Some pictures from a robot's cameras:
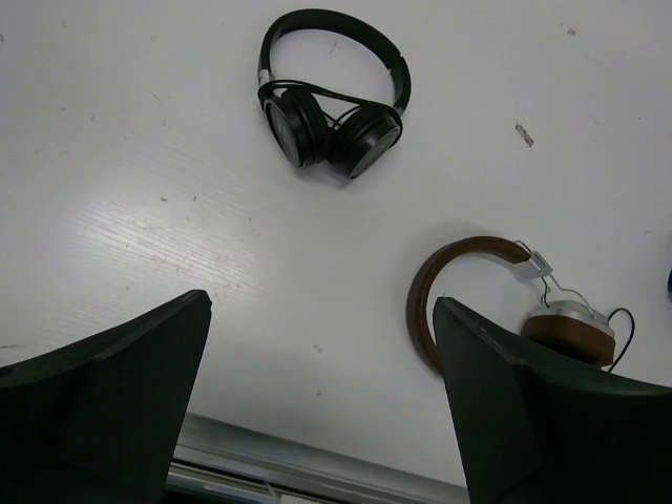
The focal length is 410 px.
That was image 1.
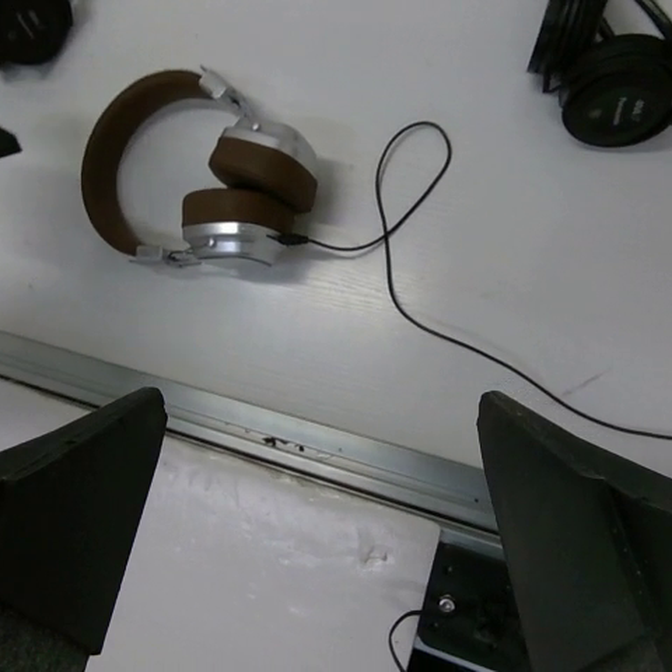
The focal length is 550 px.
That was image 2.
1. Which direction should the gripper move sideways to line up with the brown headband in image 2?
Left.
